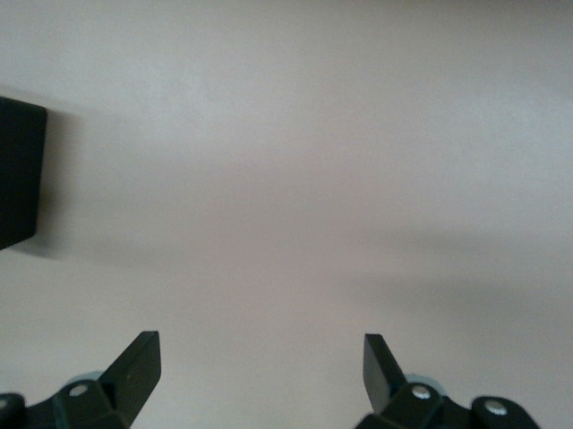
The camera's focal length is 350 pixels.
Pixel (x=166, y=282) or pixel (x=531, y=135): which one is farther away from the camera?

pixel (x=166, y=282)

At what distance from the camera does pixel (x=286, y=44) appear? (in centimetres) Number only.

50.4

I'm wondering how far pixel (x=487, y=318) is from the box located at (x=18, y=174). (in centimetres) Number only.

76.4

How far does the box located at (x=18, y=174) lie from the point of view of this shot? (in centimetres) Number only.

52.4

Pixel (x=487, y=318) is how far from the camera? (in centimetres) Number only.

54.7

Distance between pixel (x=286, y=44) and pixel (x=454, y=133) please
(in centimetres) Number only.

27.9

